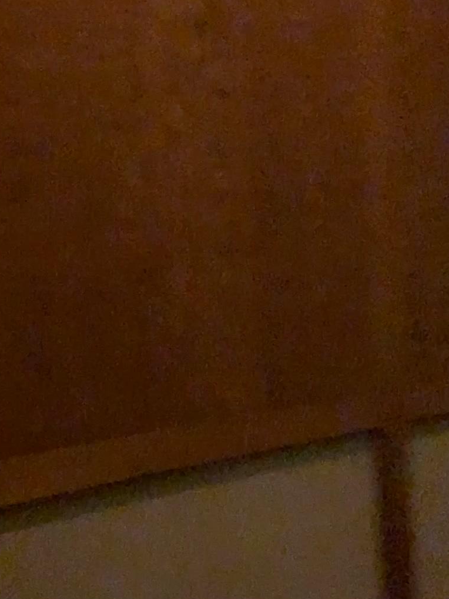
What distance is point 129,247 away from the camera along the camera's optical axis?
2.19 metres

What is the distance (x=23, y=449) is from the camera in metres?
2.03

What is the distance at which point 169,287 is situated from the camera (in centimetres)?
226

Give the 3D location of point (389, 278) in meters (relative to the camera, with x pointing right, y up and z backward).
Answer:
(0.47, 0.06, -2.75)

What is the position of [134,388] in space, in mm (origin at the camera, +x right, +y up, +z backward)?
(-212, -209, -2202)

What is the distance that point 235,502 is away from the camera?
2.44 m

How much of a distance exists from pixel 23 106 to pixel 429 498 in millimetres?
1738

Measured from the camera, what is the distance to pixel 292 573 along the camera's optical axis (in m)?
2.57

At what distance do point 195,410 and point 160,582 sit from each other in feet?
1.38

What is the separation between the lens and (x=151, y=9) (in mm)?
2216

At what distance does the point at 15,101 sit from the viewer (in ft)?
6.55

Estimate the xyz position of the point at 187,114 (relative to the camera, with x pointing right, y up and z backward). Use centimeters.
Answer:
(-9, 45, -229)

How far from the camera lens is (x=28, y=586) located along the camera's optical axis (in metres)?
2.07

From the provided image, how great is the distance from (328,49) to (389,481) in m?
1.25

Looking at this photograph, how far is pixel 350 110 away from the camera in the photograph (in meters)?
2.64
